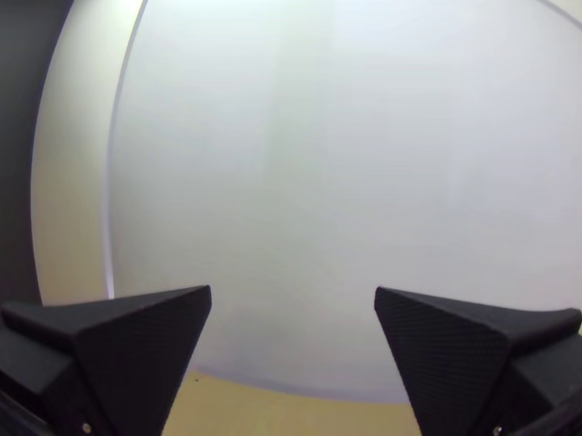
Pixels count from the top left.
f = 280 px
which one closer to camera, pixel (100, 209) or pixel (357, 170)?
Pixel (357, 170)
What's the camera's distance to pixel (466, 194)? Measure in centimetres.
53.2cm
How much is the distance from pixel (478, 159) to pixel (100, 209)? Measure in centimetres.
101.2cm
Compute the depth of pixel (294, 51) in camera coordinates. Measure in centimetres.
55.3cm
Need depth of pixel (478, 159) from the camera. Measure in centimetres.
51.7cm
